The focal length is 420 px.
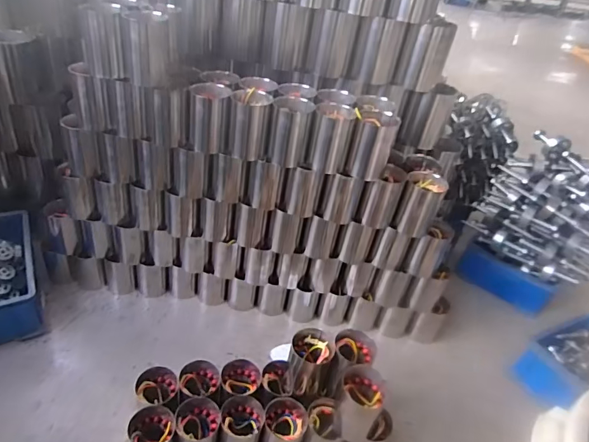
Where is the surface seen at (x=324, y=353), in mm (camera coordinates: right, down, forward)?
(61, 280, 900)

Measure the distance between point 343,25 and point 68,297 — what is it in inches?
40.76

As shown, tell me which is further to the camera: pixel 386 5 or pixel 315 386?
pixel 386 5

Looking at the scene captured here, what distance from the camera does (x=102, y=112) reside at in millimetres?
928

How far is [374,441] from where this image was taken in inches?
34.77

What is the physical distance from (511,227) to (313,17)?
854mm

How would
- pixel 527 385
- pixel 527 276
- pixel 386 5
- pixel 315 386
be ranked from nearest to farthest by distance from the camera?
1. pixel 315 386
2. pixel 386 5
3. pixel 527 385
4. pixel 527 276

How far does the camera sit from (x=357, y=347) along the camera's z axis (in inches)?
36.80

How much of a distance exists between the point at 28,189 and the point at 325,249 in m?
0.915

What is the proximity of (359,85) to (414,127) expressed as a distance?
19.9 cm

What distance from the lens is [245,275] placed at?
3.829ft

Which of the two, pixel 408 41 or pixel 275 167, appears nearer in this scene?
pixel 275 167

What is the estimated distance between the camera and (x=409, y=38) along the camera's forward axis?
1.072m

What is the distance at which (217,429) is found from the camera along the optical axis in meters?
0.866

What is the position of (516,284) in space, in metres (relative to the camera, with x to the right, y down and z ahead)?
(0.704, 0.202, 1.398)

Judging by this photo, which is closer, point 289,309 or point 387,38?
point 387,38

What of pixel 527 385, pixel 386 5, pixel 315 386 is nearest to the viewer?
pixel 315 386

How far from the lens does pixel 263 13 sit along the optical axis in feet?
3.476

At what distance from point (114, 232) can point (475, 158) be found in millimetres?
1235

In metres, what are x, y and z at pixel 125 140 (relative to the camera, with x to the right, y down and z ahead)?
(-0.392, -0.187, 0.960)

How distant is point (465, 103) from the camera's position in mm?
1488

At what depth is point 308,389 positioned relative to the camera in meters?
0.916

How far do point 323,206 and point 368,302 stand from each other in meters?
0.371
